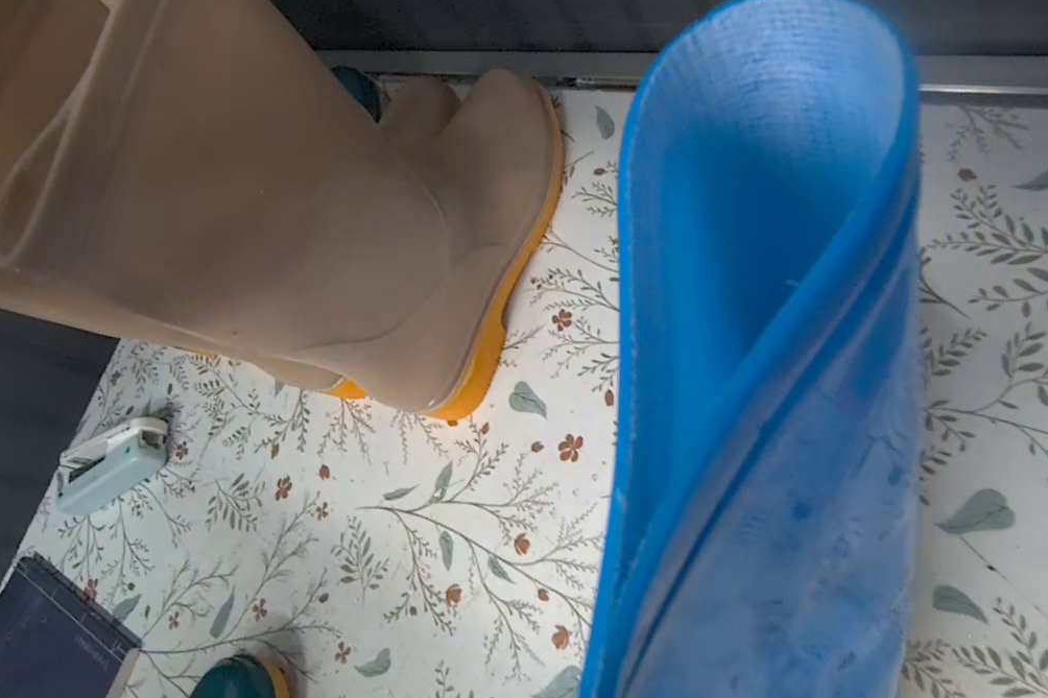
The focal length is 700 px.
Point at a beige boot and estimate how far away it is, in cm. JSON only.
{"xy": [210, 195], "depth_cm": 28.0}
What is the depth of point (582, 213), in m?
0.48
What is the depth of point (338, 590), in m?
0.47
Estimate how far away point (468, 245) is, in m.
0.43
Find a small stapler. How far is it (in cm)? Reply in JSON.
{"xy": [120, 456], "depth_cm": 56.4}
